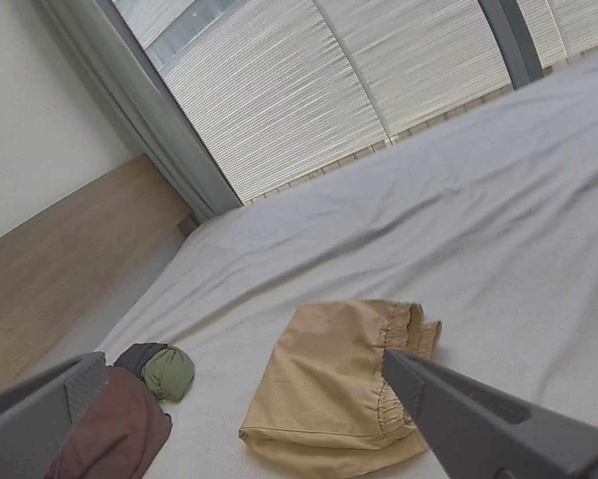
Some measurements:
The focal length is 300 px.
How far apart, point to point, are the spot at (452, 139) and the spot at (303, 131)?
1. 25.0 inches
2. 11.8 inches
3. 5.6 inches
1
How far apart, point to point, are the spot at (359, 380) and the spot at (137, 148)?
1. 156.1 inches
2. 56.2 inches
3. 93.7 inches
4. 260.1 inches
2
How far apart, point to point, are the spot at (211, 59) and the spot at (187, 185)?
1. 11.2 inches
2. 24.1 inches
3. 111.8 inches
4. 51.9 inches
2
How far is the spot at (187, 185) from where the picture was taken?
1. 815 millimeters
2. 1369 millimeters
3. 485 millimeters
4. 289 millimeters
2
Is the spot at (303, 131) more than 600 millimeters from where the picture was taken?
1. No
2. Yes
2
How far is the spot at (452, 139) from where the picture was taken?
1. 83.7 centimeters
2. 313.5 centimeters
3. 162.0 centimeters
1
